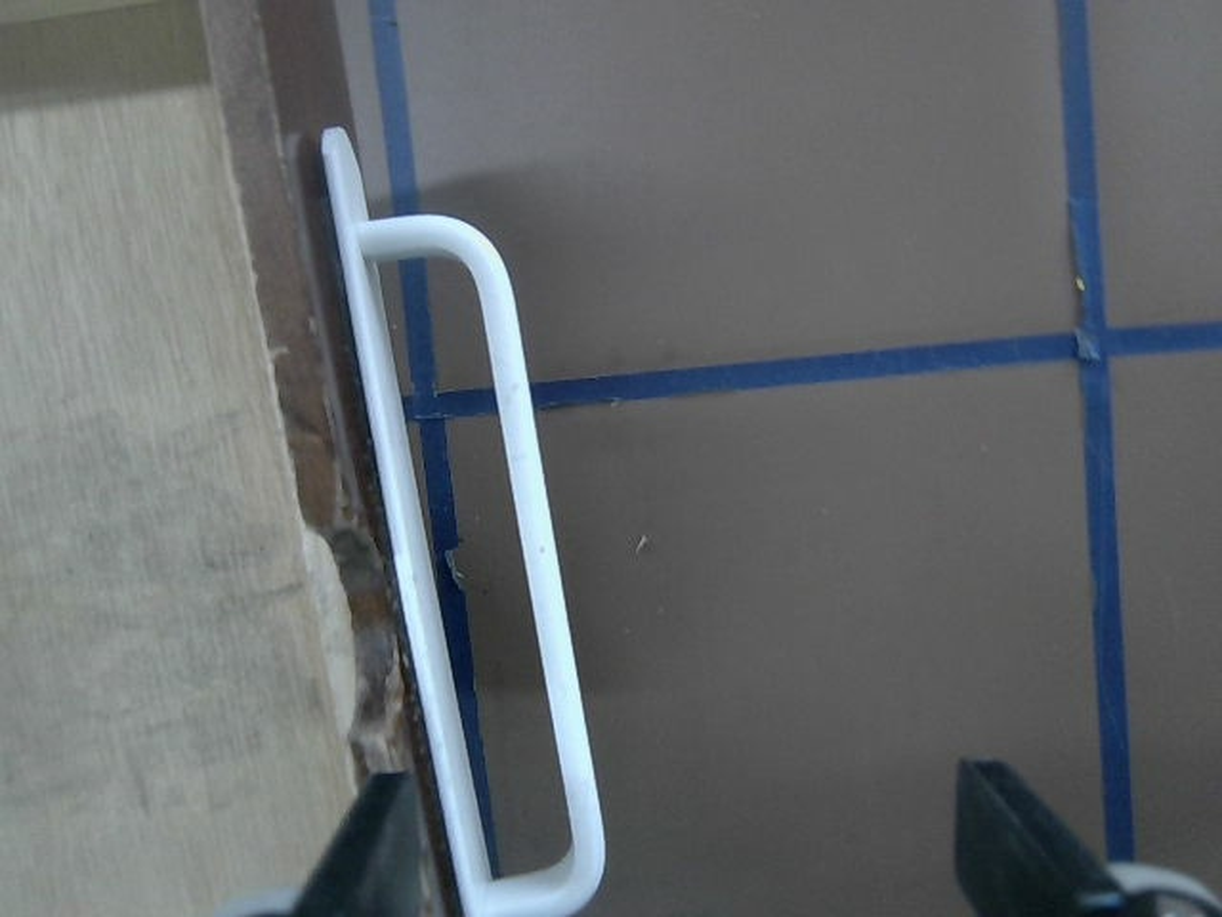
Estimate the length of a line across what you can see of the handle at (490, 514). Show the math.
Physical size ≈ 3.5 cm
Edges: (391, 532), (547, 504)
Size in the image = √((547 − 391)² + (532 − 504)²) = 158 px
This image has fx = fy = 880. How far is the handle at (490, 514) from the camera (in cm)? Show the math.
Distance = focal length × physical size / size in the image = 880 × 3.5 / 158 = 19.5 cm
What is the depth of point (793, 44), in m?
0.31
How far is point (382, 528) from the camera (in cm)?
18.3
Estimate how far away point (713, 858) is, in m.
0.34
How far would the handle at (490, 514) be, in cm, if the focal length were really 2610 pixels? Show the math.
Distance = focal length × physical size / size in the image = 2610 × 3.5 / 158 = 57.8 cm
